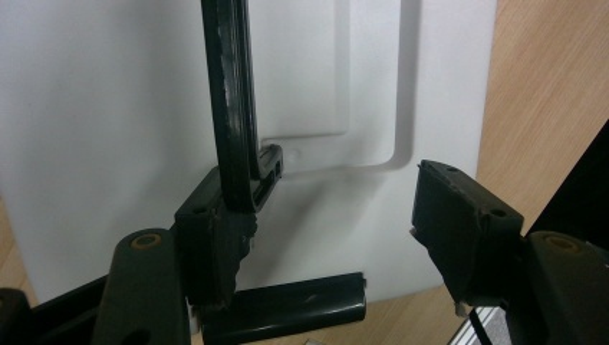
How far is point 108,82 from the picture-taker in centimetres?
11.6

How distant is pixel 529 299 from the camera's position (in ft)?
0.21

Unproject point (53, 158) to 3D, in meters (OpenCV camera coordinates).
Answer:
(-0.096, -0.005, 0.118)

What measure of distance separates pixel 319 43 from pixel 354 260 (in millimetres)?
103

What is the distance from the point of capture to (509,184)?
0.17m

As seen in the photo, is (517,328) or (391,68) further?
(391,68)

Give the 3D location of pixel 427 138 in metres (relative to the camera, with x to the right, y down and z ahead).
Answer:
(0.060, -0.017, 0.152)

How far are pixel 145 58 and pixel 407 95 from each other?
111 millimetres

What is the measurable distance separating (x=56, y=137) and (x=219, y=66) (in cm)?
9.3

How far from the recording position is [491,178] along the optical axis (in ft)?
0.55

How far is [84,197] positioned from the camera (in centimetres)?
12.4

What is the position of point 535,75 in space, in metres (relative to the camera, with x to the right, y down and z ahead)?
(0.117, -0.050, 0.157)

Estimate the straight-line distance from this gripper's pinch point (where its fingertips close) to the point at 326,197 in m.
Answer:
0.03

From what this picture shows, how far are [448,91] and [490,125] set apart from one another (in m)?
0.03

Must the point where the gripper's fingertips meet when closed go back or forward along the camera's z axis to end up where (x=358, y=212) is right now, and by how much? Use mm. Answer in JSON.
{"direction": "forward", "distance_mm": 38}

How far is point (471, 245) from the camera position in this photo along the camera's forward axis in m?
0.07

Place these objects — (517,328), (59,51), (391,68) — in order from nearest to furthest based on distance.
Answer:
1. (517,328)
2. (59,51)
3. (391,68)

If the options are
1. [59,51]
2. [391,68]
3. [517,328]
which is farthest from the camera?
[391,68]

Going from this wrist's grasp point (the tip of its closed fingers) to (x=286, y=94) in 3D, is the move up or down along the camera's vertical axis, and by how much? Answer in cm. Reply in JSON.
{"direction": "up", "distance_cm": 4.0}

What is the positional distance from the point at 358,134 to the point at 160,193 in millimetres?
89

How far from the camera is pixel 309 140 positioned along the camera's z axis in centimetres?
13.9

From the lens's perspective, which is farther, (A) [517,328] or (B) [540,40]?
(B) [540,40]

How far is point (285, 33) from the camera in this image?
4.91 inches

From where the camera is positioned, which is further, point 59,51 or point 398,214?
point 398,214

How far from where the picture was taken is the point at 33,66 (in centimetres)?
11.0

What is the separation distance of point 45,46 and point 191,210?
9.2cm

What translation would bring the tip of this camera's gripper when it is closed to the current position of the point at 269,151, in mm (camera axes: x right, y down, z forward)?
(-21, -14, -10)
